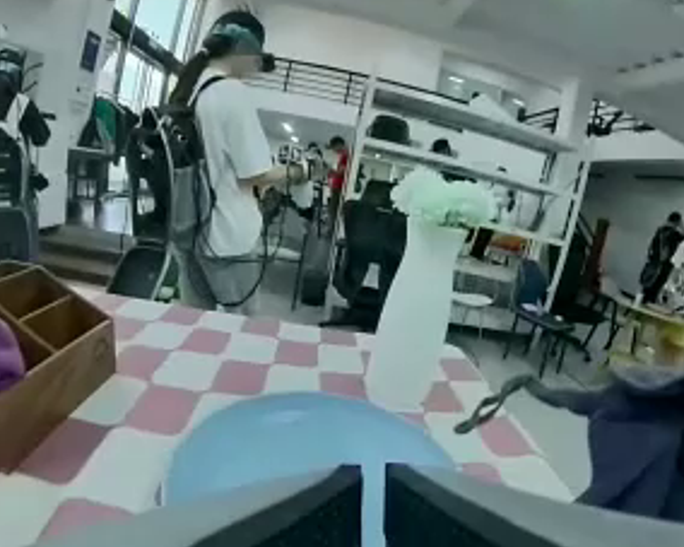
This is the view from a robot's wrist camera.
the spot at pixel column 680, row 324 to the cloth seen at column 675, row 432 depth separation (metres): 1.97
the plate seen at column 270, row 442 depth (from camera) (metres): 0.32
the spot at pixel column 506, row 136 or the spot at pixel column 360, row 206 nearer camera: spot at pixel column 360, row 206
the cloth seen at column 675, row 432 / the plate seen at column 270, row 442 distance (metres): 0.31
